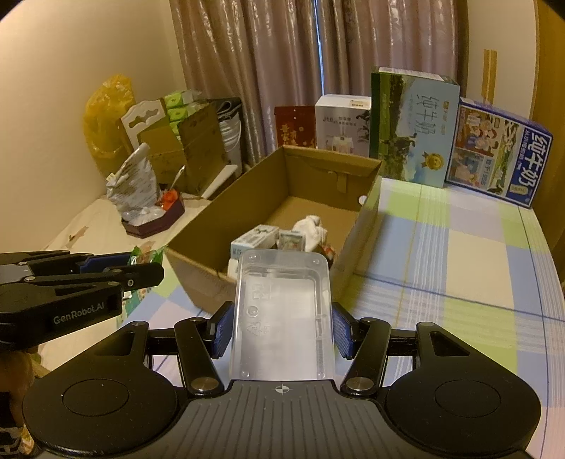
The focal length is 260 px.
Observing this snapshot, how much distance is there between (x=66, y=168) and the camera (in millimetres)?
1102

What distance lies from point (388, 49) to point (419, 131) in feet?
3.18

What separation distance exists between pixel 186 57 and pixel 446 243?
1.98 metres

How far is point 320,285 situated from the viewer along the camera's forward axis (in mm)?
138

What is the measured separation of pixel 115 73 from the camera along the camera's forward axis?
115.9 centimetres

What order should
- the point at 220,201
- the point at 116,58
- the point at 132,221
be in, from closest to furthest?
the point at 220,201 < the point at 132,221 < the point at 116,58

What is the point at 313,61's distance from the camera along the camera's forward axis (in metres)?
1.24

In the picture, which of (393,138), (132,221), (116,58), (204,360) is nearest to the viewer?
(204,360)

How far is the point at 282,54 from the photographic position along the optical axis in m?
1.30

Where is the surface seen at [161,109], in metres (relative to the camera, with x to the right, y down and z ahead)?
(-0.743, -0.812, 1.326)

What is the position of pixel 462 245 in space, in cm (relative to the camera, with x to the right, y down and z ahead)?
(36.0, 0.4, 43.8)

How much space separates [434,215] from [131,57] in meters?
1.92

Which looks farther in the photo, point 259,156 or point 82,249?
point 259,156

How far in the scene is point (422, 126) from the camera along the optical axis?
49.7 cm

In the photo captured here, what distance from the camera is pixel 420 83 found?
428 millimetres

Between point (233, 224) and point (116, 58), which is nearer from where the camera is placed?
point (233, 224)

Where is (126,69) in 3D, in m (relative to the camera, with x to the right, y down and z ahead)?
(-1.030, -1.140, 1.215)

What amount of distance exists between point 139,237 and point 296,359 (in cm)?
110.8

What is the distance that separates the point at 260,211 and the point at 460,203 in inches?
18.81

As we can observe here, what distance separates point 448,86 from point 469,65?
3.074 ft

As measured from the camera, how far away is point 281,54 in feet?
4.25

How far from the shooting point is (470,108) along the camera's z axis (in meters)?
0.44
